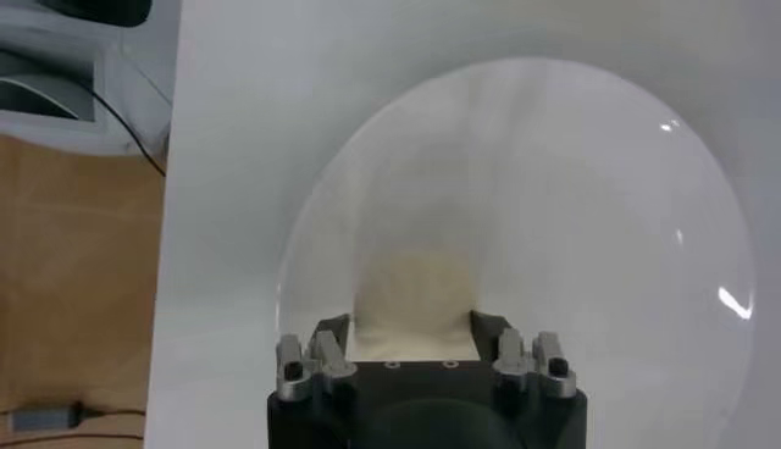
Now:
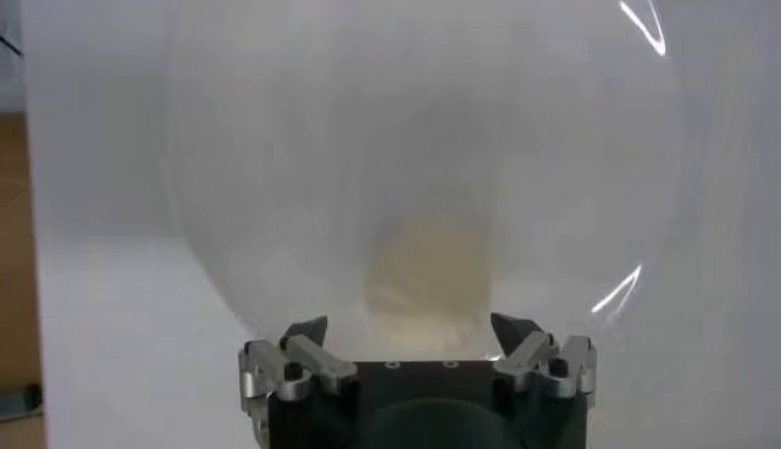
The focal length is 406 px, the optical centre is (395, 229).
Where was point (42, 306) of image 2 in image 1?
[150, 415]
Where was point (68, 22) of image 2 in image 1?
[205, 181]
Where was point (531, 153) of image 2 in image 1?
[589, 305]
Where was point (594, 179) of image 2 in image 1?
[647, 332]
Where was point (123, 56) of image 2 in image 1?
[244, 209]
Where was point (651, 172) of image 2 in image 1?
[703, 327]
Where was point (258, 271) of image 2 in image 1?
hidden
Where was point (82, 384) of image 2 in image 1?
out of view
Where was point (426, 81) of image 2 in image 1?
[499, 239]
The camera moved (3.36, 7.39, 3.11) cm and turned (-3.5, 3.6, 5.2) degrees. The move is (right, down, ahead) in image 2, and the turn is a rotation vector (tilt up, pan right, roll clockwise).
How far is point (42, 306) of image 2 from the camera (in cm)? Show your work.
Match in image 1: (150, 415)
Lens distortion: small
With the camera's turn undone = (150, 415) rotated by (3.5, -3.6, -5.2) degrees = (139, 415)
Disparity in y = 415 - 306 = 109 px
Pixels from centre = 415 - 229 = 186 px
Depth = (focal length * move down - pixels from centre * move ahead) / disparity = (406 * 7.39 - 186 * 3.11) / 109 = (3000.34 - 578.46) / 109 = 2421.88 / 109 = 22.2 cm
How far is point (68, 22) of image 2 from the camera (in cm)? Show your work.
Match in image 1: (205, 181)
Lens distortion: small
With the camera's turn undone = (205, 181) rotated by (3.5, -3.6, -5.2) degrees = (166, 173)
Disparity in y = 173 - 22 = 151 px
Pixels from centre = 173 - 229 = -56 px
Depth = (focal length * move down - pixels from centre * move ahead) / disparity = (406 * 7.39 - (-56) * 3.11) / 151 = (3000.34 - (-174.16)) / 151 = 3174.5 / 151 = 21.0 cm
